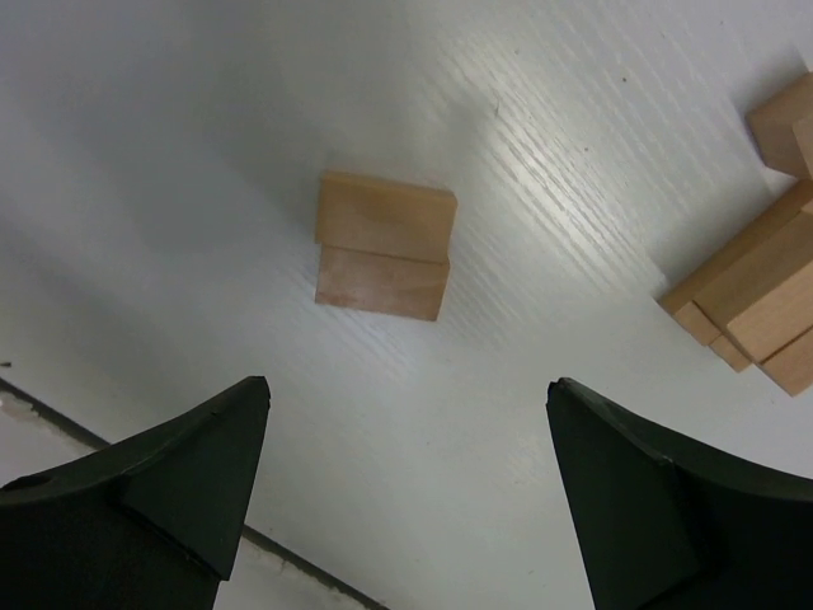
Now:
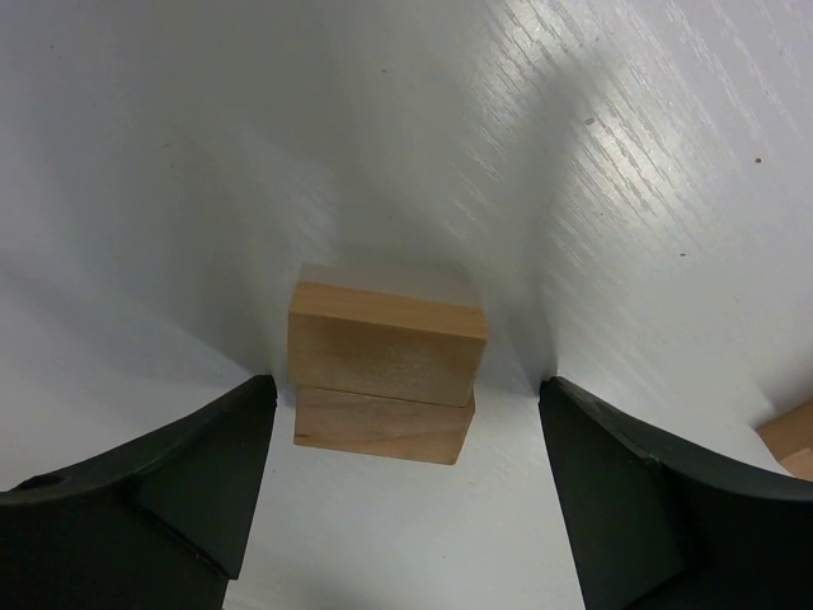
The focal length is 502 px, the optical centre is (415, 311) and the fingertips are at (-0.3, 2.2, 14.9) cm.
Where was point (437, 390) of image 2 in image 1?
[424, 249]
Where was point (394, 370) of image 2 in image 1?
[394, 232]
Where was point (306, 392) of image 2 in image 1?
[330, 252]
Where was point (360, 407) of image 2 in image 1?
[369, 266]
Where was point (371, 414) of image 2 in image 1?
[377, 272]
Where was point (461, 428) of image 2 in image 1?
[441, 284]
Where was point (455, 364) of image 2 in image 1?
[436, 225]
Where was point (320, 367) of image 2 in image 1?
[341, 231]
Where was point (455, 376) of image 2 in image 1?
[436, 237]
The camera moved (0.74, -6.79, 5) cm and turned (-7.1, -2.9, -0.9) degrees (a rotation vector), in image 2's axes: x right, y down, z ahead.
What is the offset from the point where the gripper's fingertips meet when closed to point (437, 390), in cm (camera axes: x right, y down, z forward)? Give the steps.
Same point in image 1: (424, 249)
Lens distortion: small
Without the rotation = (424, 249) rotated by (7.1, 2.9, 0.9) degrees = (452, 185)
Shift in y = 185 − 390 = -205 px
Pixels from centre = 185 − 311 = -126 px
Depth = (focal length × move down − pixels from centre × move ahead) ÷ shift = (502 × (-6.79) − (-126) × 5) ÷ (-205) = (-3408.58 − (-630)) ÷ (-205) = -2778.58 ÷ (-205) = 13.6 cm
Right of the camera = (x − centre x) × depth ÷ focal length = (437 − 415) × 13.6 ÷ 502 = 0.6 cm
Down from the camera = (y − centre y) × depth ÷ focal length = (390 − 311) × 13.6 ÷ 502 = 2.1 cm
From the fingertips = (right, down, depth) − fingertips = (0.6, 2.1, 13.6) − (-0.3, 2.2, 14.9) = (0.9, -0.1, -1.3) cm
Between the fingers? yes
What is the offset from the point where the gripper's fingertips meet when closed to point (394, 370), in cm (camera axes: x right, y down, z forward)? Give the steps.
Same point in image 1: (394, 232)
Lens distortion: small
Without the rotation = (394, 232) rotated by (7.1, 2.9, 0.9) degrees = (421, 167)
Shift in y = 167 − 370 = -203 px
Pixels from centre = 167 − 311 = -144 px
Depth = (focal length × move down − pixels from centre × move ahead) ÷ shift = (502 × (-6.79) − (-144) × 5) ÷ (-203) = (-3408.58 − (-720)) ÷ (-203) = -2688.58 ÷ (-203) = 13.2 cm
Right of the camera = (x − centre x) × depth ÷ focal length = (394 − 415) × 13.2 ÷ 502 = -0.6 cm
Down from the camera = (y − centre y) × depth ÷ focal length = (370 − 311) × 13.2 ÷ 502 = 1.6 cm
From the fingertips = (right, down, depth) − fingertips = (-0.6, 1.6, 13.2) − (-0.3, 2.2, 14.9) = (-0.3, -0.6, -1.7) cm
Between the fingers? maybe
